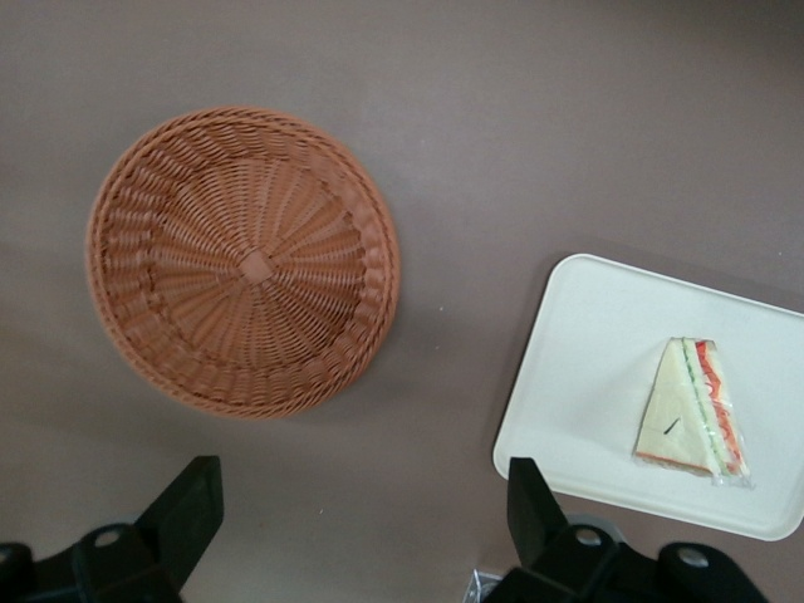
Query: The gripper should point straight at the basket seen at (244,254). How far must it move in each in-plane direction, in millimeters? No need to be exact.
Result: 150 left, then 51 up
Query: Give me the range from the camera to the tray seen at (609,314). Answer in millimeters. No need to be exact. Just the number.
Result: 523
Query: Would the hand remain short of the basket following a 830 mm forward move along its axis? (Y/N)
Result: N.
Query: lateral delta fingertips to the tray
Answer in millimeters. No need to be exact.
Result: 234 right
